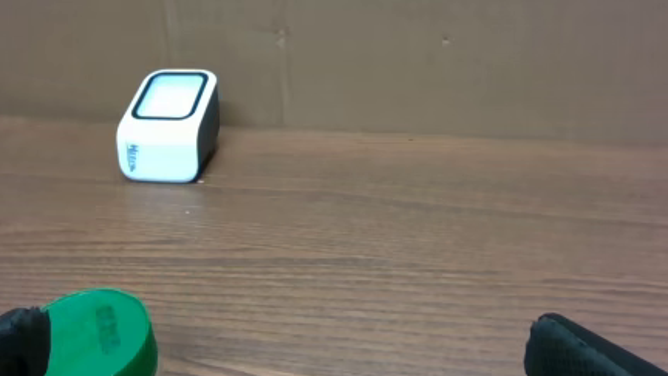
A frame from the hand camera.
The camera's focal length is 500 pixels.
- lens-to-spot at pixel <11, 336> distance: 81 mm
- the spot at pixel <566, 31>/the spot at pixel <541, 240> closer to camera: the spot at pixel <541, 240>
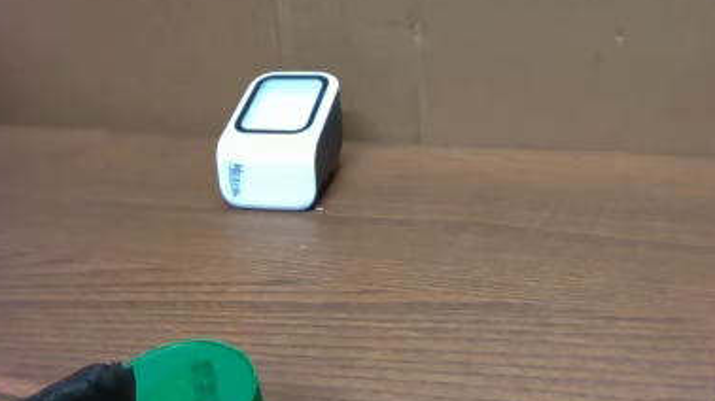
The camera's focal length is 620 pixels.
- lens-to-spot at pixel <65, 218> distance: 573 mm
- the spot at pixel <642, 127>/the spot at pixel <615, 297> closer to camera: the spot at pixel <615, 297>
